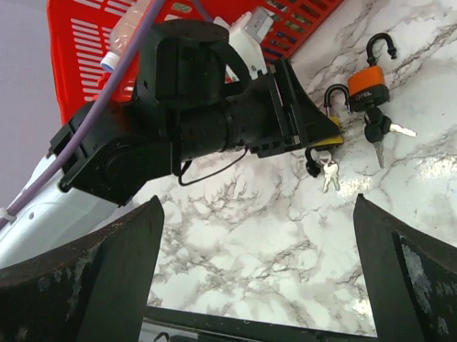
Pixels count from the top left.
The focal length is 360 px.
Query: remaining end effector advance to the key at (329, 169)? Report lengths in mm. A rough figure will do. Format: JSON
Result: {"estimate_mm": 219}
